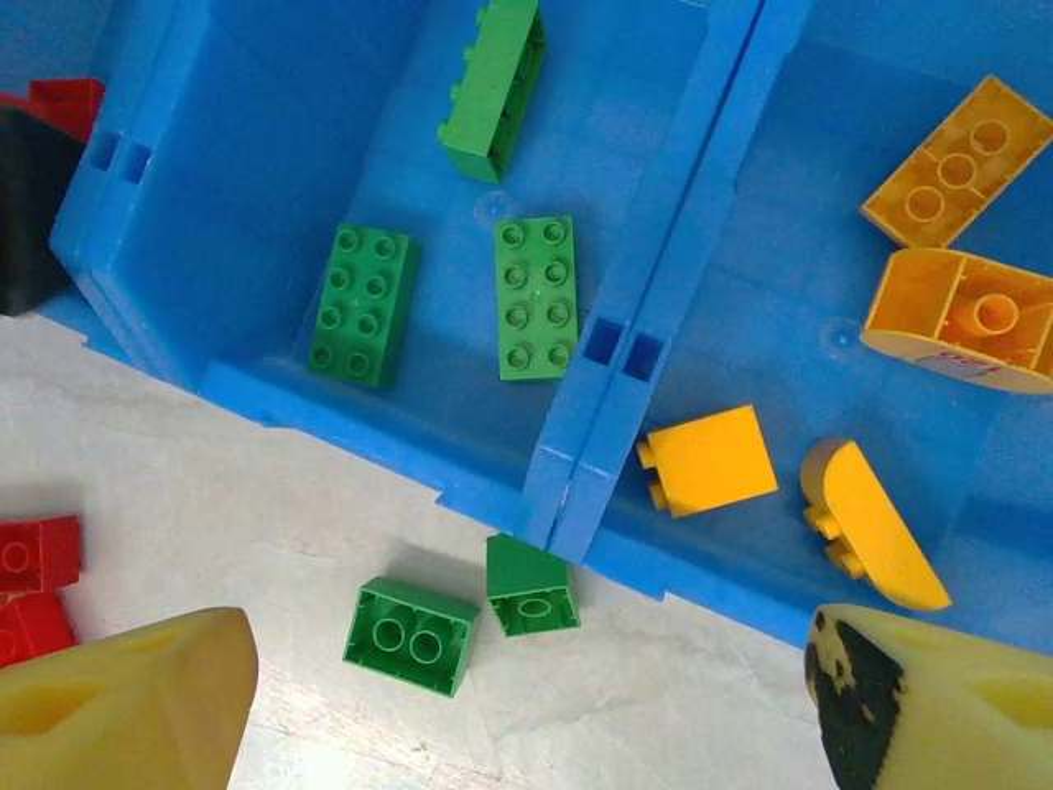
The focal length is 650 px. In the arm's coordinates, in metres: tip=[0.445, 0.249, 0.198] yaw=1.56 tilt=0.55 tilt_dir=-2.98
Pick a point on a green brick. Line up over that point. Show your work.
Green brick: at (371, 272)
Where the gripper would land: (564, 541)
Gap right in the image ≈ -0.080 m
Gap up in the image ≈ 0.102 m
Image right, in the arm's axes = (cos(yaw), sin(yaw)) = (cos(1.56), sin(1.56)) = (0.011, 1.000)
Image up, in the arm's axes = (-sin(yaw), cos(yaw)) = (-1.000, 0.011)
Move = gap right × image right + gap up × image up = -0.080 × (0.011, 1.000) + 0.102 × (-1.000, 0.011) = (-0.103, -0.079) m
Target = tip + move = (0.445, 0.249) + (-0.103, -0.079) = (0.342, 0.170) m
Length of the move = √((-0.103)² + (-0.079)²) = 0.130 m
Lined up before the move (within 0.02 m)? 0.130 ≥ 0.02, so no
